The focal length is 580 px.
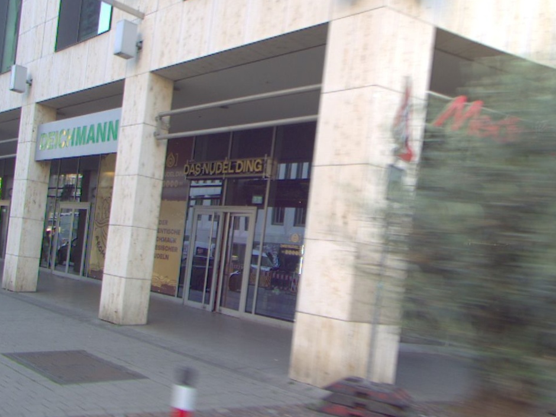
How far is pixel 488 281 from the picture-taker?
5.62ft

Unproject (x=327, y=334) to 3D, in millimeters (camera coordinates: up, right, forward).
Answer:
(-1402, 576, 6616)

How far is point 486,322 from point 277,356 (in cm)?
709

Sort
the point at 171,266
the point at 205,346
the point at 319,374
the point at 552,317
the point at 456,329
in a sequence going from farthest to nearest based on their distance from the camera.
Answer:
the point at 171,266, the point at 205,346, the point at 319,374, the point at 456,329, the point at 552,317

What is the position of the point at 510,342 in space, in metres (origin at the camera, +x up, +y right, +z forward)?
(-0.42, 0.76, 1.84)

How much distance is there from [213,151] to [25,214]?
17.1ft

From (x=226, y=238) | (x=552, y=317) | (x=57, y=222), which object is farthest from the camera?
(x=57, y=222)

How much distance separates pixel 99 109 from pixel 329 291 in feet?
29.1

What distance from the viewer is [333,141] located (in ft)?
22.9

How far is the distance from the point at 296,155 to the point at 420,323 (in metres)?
14.0

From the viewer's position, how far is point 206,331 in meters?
10.4

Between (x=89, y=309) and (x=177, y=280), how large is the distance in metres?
3.03

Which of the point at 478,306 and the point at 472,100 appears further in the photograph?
the point at 472,100

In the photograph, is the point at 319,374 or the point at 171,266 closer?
the point at 319,374

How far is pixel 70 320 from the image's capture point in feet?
34.4

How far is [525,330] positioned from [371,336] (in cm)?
492

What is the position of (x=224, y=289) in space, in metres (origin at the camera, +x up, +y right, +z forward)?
(-1.89, -1.27, 13.94)

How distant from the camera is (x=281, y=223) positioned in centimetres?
4421

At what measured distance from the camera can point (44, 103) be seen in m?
13.9

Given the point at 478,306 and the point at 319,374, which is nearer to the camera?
the point at 478,306

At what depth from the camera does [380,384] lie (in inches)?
259

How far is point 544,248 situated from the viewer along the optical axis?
5.32 feet

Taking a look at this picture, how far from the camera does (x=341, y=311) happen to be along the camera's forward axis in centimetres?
654
